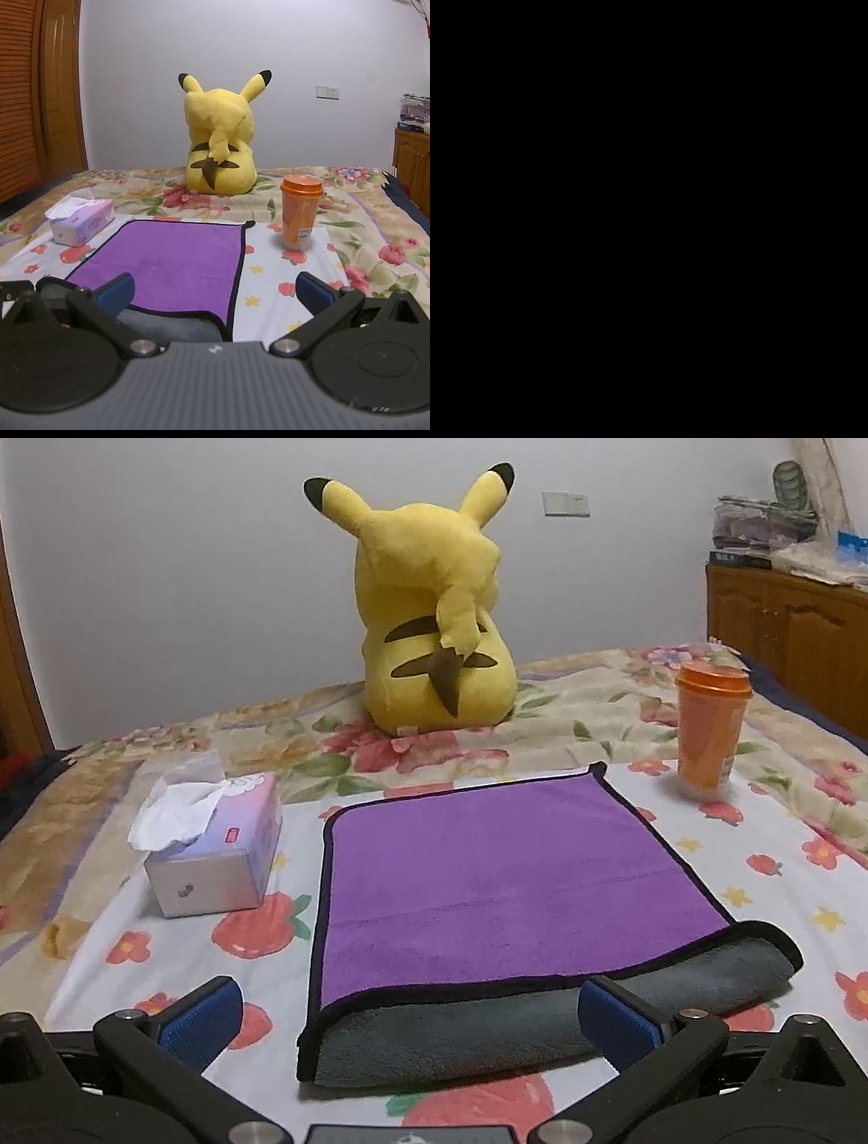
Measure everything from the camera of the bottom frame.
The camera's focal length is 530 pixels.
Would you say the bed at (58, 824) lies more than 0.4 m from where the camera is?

Yes

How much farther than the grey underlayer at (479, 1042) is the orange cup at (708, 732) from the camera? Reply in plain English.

0.228 m more distance.

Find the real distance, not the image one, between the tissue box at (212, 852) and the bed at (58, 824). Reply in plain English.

Estimated: 0.387 m.

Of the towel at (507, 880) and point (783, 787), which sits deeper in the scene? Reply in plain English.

Point (783, 787) is further away.

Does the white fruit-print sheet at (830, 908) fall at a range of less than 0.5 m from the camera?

Yes

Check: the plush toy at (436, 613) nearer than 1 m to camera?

Yes

